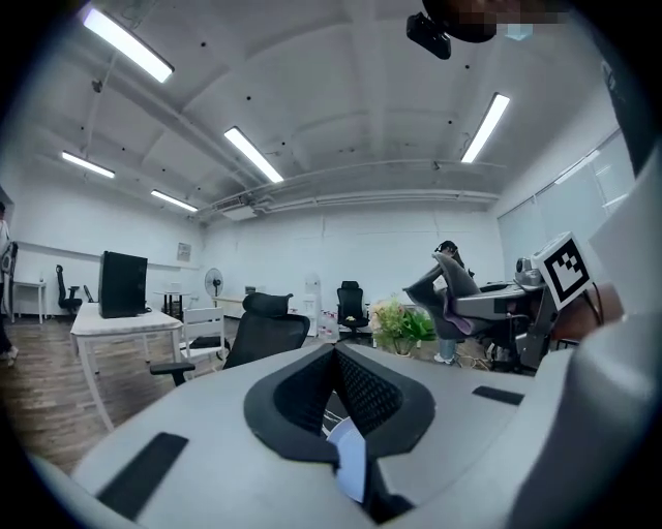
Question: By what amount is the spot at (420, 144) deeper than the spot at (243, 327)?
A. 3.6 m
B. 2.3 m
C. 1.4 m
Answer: C.

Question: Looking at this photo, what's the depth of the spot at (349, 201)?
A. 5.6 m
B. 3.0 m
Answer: B.

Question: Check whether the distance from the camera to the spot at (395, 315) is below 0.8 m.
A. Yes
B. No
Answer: A.

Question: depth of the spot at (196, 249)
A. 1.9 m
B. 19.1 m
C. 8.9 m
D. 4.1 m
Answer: D.

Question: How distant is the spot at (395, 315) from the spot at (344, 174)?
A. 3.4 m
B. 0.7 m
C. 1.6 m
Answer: A.

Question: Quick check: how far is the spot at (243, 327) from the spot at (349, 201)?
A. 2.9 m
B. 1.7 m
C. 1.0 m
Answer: A.

